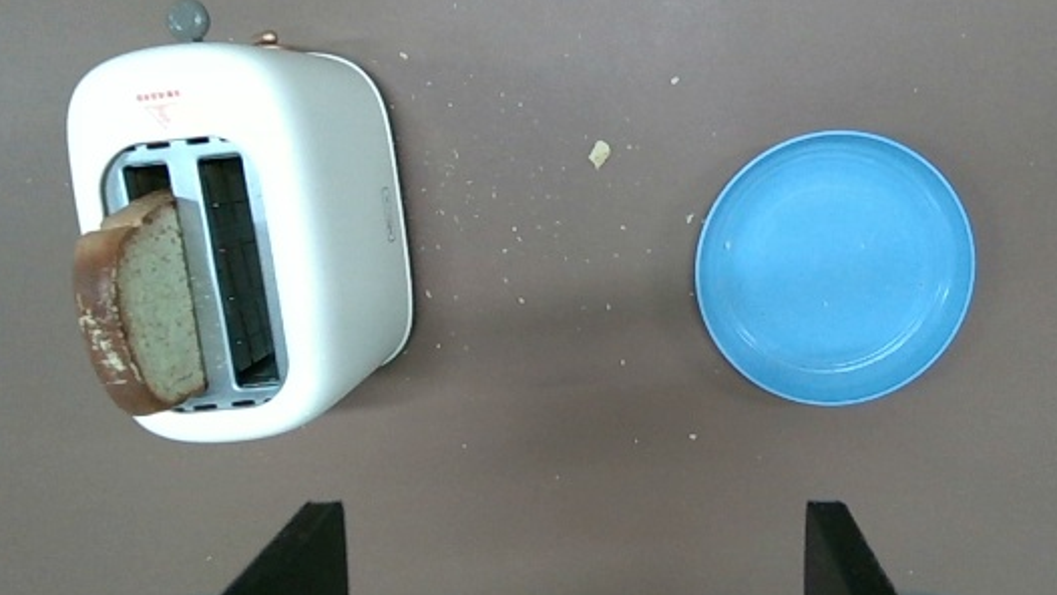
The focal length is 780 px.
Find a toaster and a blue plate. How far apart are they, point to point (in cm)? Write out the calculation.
Toaster: pixel (266, 135), depth ≈ 41.0 cm
Blue plate: pixel (836, 240), depth ≈ 56.5 cm
Difference in the image plane ≈ 34.8 cm
Depth difference = 56.5 - 41.0 = 15.5 cm
Total distance = √(difference in the image plane² + depth difference²) = √(34.8² + 15.5²) = 38.1 cm
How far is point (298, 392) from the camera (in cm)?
42.6
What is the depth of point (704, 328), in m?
0.582
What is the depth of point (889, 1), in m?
0.547
